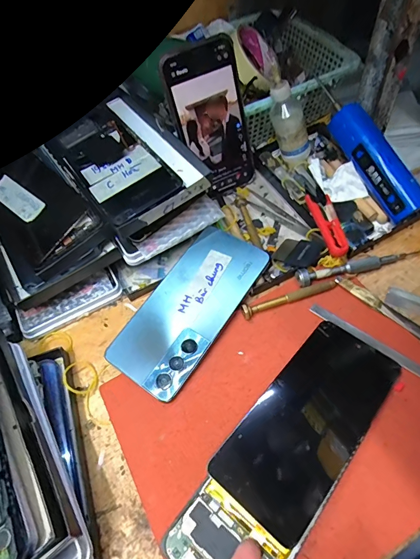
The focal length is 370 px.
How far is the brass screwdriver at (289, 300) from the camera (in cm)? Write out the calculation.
Opposite edges: (243, 313), (334, 280)
Physical span parallel to the image plane ≈ 8.9 cm
Apparent span = sqrt((334 - 243)^2 + (313 - 280)^2) = 97 px
Depth = focal length * physical span / apparent span = 370 * 8.9 / 97 = 33.9 cm
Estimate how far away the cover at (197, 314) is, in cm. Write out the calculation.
Opposite edges: (241, 240), (133, 382)
Physical span parallel to the image plane ≈ 16.2 cm
Apparent span = sqrt((241 - 133)^2 + (382 - 240)^2) = 178 px
Depth = focal length * physical span / apparent span = 370 * 16.2 / 178 = 33.7 cm
